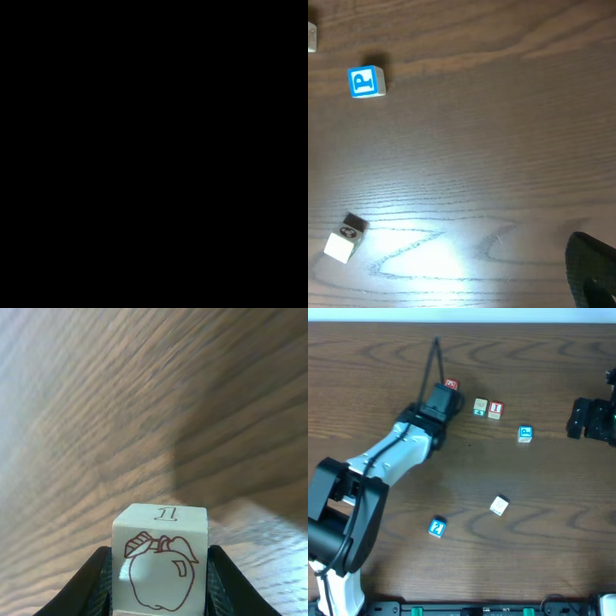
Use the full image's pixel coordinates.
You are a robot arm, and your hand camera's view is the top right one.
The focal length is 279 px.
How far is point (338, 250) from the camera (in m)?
0.326
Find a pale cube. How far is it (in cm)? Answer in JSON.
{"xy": [345, 238], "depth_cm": 32.6}
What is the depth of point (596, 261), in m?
0.078
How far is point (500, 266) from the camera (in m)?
0.330
